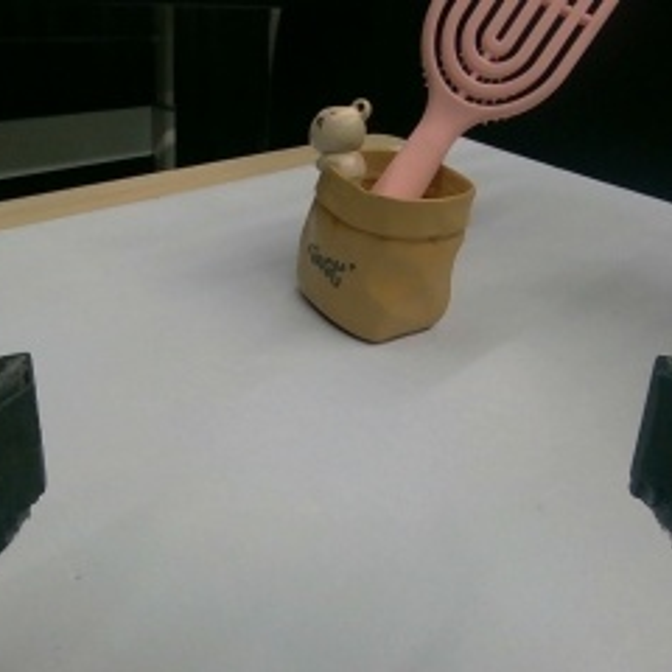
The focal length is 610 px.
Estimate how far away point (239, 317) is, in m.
0.32
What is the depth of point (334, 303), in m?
0.31
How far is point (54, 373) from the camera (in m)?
0.27
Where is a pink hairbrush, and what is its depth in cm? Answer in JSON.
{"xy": [477, 68], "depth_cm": 28.1}
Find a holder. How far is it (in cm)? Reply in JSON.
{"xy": [379, 245], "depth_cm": 27.8}
